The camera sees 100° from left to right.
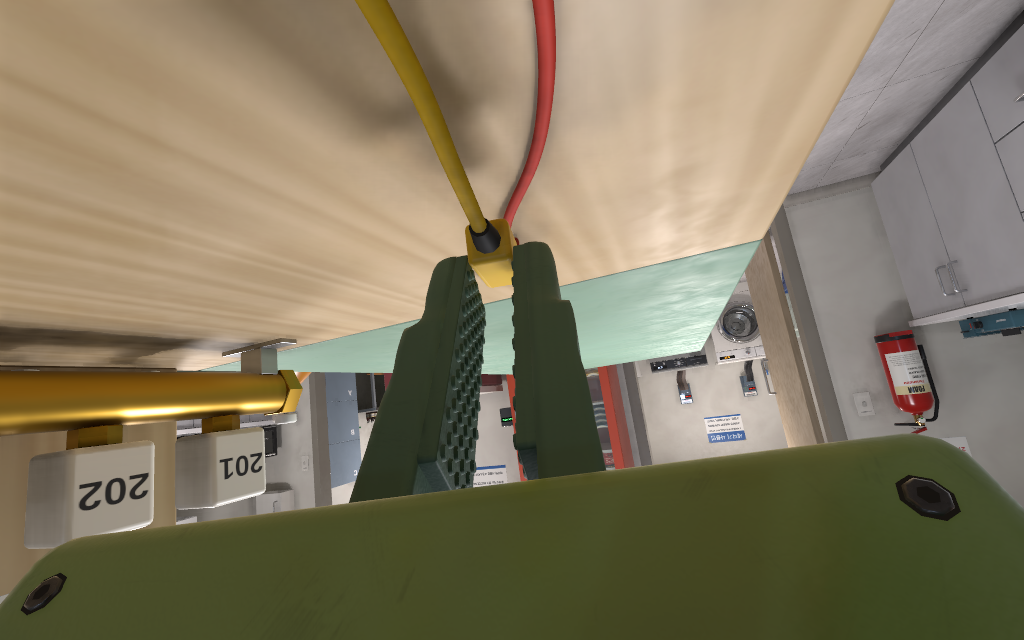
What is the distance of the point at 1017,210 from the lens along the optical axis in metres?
1.388

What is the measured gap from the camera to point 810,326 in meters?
2.352

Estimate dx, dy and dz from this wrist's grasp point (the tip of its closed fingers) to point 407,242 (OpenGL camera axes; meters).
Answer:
(-0.042, 0.013, -0.047)

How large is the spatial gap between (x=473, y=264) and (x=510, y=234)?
0.045 ft

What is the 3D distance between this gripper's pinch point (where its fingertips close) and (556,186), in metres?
0.038

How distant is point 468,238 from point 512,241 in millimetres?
13

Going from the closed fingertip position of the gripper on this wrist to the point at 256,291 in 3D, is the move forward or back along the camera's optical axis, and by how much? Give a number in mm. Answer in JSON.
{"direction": "forward", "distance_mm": 84}

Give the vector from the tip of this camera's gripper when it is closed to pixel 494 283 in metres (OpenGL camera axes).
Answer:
(-0.002, -0.010, 0.003)

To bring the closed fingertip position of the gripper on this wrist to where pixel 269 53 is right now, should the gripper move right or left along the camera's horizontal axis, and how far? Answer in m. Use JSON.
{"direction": "left", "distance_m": 0.045}

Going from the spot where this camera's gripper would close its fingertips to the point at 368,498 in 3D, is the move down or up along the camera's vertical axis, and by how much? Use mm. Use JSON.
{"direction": "down", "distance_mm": 49}

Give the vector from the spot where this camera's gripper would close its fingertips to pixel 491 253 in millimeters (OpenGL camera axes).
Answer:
(-2, -3, 24)

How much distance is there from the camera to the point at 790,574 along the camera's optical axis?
0.036m

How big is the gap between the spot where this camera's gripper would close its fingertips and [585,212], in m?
0.061

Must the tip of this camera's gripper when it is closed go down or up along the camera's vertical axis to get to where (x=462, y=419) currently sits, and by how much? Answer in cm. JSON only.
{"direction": "down", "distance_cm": 4.2}

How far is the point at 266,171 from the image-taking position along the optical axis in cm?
12.6

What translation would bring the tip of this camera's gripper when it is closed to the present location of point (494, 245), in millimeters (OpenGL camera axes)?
(-1, -1, 26)

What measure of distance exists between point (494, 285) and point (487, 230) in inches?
1.36

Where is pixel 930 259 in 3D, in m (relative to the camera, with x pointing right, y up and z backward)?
(1.842, 0.266, -1.890)

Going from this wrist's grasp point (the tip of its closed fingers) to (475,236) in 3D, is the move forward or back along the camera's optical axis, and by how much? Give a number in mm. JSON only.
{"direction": "back", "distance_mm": 33}

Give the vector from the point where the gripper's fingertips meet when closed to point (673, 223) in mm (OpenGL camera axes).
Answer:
(85, 26, -70)
